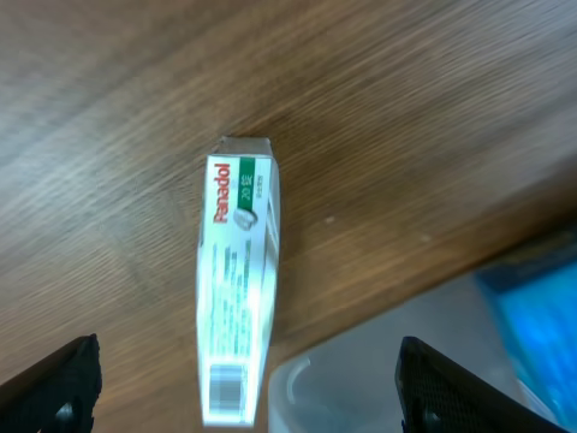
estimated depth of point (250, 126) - 18 centimetres.
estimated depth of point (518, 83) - 18 centimetres.
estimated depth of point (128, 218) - 19 centimetres.
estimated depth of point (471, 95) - 18 centimetres.
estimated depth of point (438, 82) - 18 centimetres.
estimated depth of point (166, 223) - 19 centimetres.
